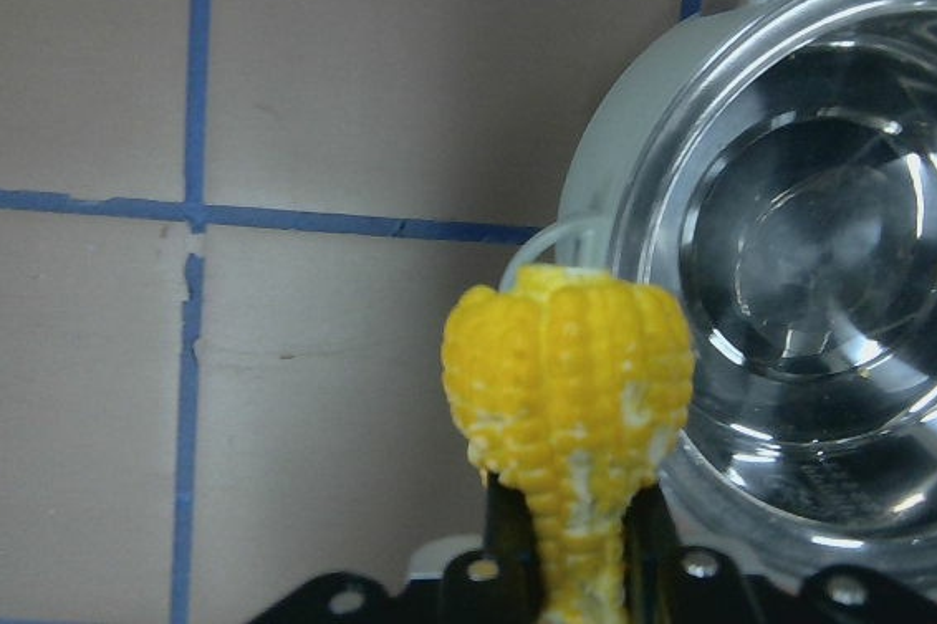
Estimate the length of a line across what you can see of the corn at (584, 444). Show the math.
Real size: about 3.9 cm
Edge pixels: (469, 444), (674, 444)
Size in the image = 674 - 469 = 205 px
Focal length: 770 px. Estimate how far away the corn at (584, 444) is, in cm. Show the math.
Depth = focal length * real size / size in the image = 770 * 3.9 / 205 = 14.6 cm
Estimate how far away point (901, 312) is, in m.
0.360
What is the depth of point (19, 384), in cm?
37.1
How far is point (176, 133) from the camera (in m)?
0.360
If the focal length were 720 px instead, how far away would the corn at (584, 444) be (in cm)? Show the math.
Depth = focal length * real size / size in the image = 720 * 3.9 / 205 = 13.7 cm
